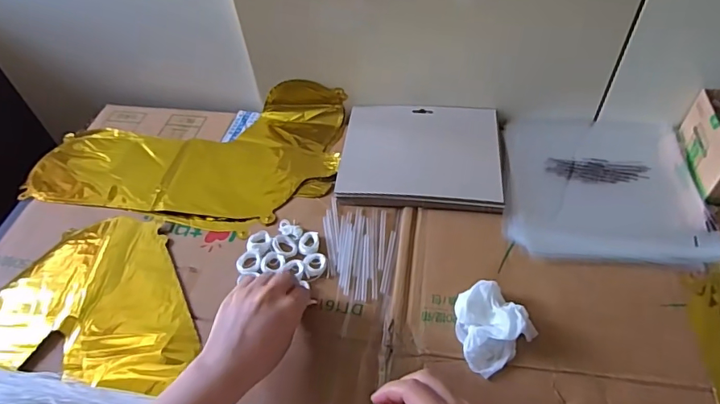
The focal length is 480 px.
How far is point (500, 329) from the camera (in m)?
0.432
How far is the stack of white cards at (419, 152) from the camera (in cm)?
60.5
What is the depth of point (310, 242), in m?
0.529
